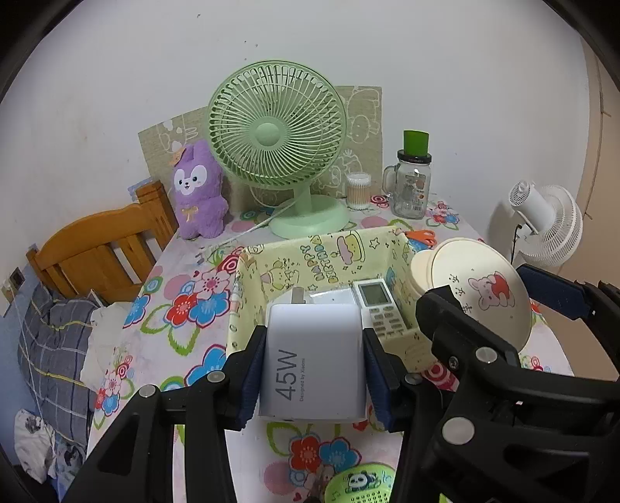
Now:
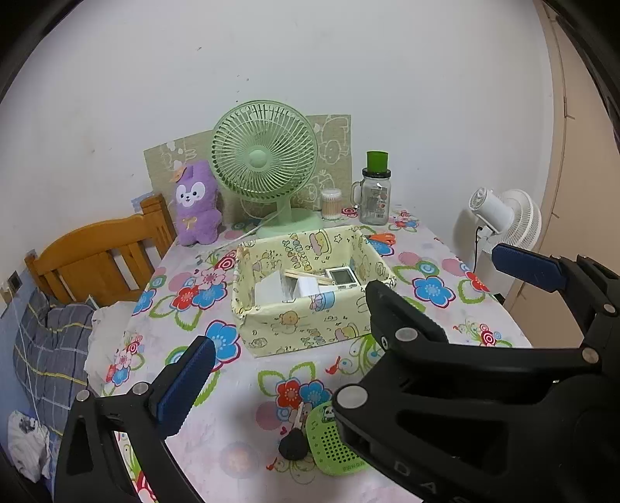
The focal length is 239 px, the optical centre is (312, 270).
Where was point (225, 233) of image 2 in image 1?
[233, 224]
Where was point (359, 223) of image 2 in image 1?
[392, 216]
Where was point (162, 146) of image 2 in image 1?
[159, 126]
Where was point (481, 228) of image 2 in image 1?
[520, 227]
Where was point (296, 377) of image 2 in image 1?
[315, 433]
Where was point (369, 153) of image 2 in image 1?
[406, 132]
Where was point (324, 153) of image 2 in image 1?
[350, 130]
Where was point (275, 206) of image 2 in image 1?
[291, 192]
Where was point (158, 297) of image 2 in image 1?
[152, 306]
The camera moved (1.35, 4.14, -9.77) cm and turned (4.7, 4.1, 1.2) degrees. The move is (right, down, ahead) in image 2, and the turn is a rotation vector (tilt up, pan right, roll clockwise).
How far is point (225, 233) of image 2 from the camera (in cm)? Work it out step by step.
Same point in image 1: (233, 224)
Lens distortion: small
With the camera's turn undone = (233, 224) rotated by (-4.7, -4.1, -1.2) degrees = (214, 245)
Parallax in y = 245 − 233 = 12 px
Pixels from centre = 245 − 270 = -25 px
Depth = (focal length × move down − pixels from centre × move ahead) / parallax = (239 × 4.14 − (-25) × (-9.77)) / 12 = (989.46 − 244.25) / 12 = 745.21 / 12 = 62.1 cm
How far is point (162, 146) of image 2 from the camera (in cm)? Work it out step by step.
Same point in image 1: (159, 126)
Lens distortion: too large to triangulate
Depth by eye ≈ 50.4 cm
